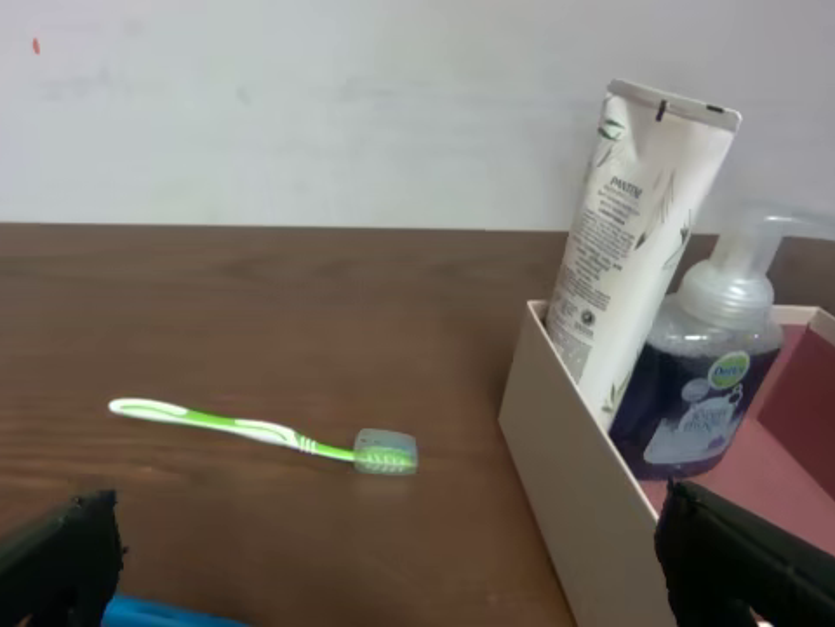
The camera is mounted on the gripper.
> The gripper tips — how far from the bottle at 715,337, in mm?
254 mm
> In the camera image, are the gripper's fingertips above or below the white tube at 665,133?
below
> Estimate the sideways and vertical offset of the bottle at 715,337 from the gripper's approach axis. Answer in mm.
right by 170 mm / down by 62 mm
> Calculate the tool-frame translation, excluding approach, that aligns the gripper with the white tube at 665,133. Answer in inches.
right by 4.8 in / up by 1.5 in
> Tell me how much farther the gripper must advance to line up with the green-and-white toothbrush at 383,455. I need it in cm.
18.1 cm
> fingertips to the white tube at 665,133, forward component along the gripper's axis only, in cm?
17.5 cm
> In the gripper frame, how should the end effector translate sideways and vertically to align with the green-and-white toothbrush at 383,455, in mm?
right by 4 mm / down by 139 mm
